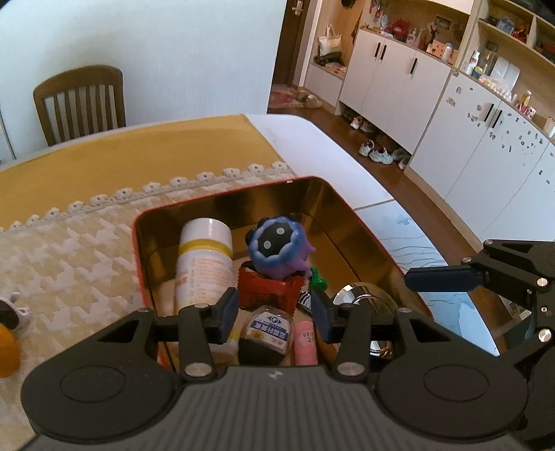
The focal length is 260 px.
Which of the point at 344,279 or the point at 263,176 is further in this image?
the point at 263,176

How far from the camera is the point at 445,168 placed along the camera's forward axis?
151.6 centimetres

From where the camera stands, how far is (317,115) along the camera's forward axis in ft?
7.709

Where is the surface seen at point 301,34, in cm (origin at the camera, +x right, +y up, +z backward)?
(29.2, 216.9, -224.4)

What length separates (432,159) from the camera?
1.599 meters

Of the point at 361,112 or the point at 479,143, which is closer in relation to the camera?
the point at 479,143

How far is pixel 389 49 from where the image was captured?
155.1cm

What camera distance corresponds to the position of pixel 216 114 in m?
1.105

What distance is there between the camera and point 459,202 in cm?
148.6

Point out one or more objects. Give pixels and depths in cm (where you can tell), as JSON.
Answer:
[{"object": "red packet", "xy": [268, 289], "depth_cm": 19.7}, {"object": "white label", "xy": [267, 332]}, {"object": "chrome round lid", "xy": [364, 295]}, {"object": "wooden chair", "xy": [82, 100], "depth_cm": 69.9}, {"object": "yellow band", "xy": [206, 246]}, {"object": "pink tube", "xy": [304, 341], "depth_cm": 18.2}]

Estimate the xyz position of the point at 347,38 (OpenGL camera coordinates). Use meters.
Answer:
(0.770, 2.066, -2.137)

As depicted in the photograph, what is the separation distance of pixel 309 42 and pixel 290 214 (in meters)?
2.844

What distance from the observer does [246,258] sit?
0.813 feet

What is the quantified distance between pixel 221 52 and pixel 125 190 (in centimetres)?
92.6

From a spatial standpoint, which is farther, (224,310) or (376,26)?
(376,26)

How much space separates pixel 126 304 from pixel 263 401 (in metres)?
0.194

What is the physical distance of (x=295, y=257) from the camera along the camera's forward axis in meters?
0.199

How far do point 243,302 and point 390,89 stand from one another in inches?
84.49
